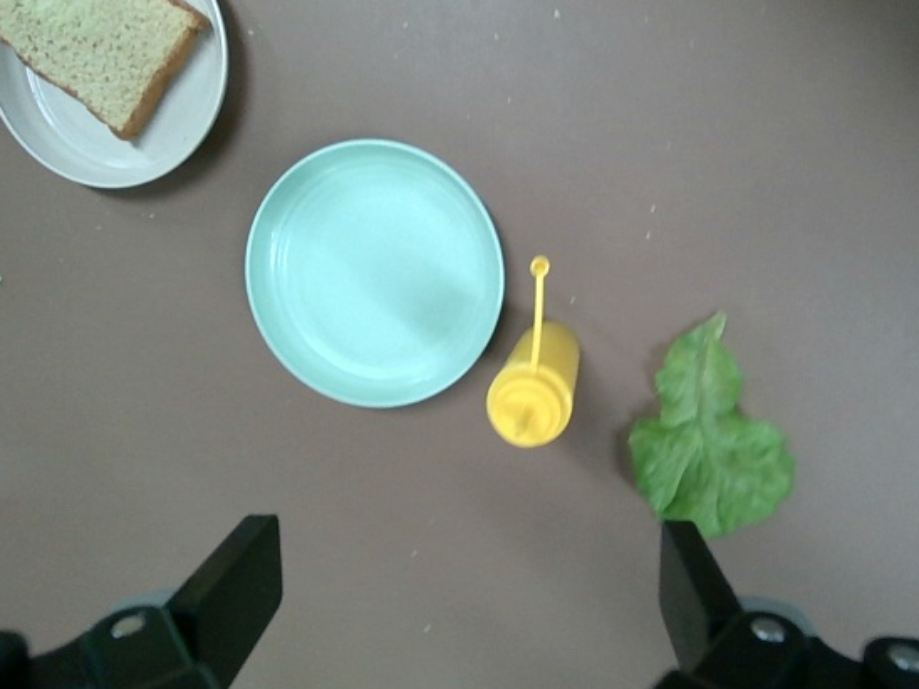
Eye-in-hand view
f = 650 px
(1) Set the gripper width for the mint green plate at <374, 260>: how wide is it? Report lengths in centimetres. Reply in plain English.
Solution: The real width of the mint green plate at <374, 260> is roughly 19.8 centimetres.
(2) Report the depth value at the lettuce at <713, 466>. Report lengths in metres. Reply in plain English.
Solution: Relative to the camera, the lettuce at <713, 466> sits at a depth of 0.485 metres.
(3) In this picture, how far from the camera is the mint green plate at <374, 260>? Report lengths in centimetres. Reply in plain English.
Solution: The z-distance from the camera to the mint green plate at <374, 260> is 49.7 centimetres.
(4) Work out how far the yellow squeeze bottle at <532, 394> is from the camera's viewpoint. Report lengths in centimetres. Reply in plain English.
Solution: From the lens, the yellow squeeze bottle at <532, 394> is about 34.8 centimetres away.
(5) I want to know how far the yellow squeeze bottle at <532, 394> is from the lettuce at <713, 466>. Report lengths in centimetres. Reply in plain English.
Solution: Going straight from the yellow squeeze bottle at <532, 394> to the lettuce at <713, 466> covers 20.9 centimetres.
